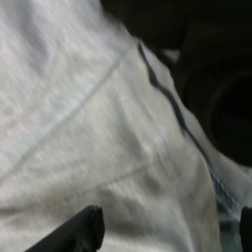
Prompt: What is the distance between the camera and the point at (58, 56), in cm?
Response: Roughly 13.3 cm.

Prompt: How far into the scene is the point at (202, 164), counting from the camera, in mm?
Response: Roughly 113 mm.

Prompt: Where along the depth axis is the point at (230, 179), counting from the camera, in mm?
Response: Roughly 109 mm.

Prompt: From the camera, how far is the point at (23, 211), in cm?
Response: Roughly 14.6 cm.

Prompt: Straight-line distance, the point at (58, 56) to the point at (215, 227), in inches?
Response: Roughly 4.4 in.

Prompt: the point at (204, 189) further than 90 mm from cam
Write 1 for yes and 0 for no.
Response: 1

